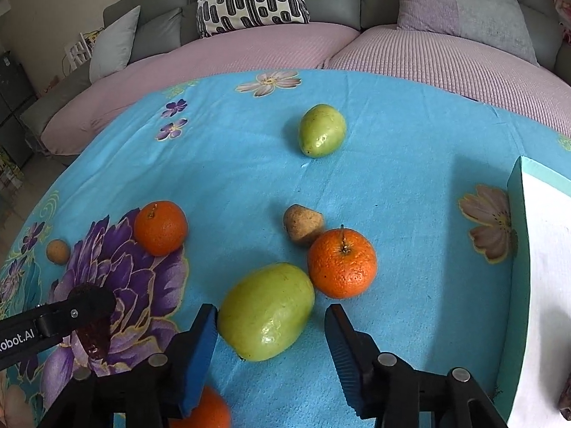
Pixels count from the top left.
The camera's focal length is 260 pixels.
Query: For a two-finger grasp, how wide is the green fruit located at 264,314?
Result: The green fruit located at 264,314: about 46 mm.
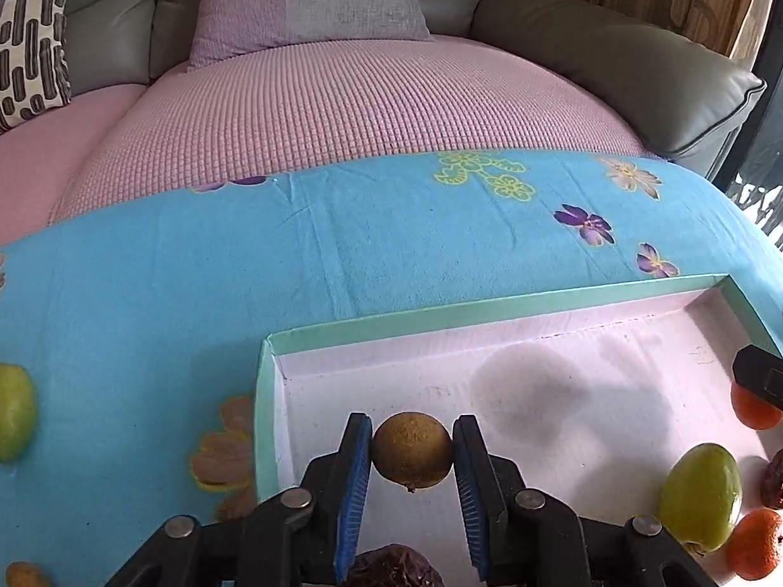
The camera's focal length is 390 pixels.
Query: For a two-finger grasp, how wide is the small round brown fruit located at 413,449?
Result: The small round brown fruit located at 413,449: about 24 mm.
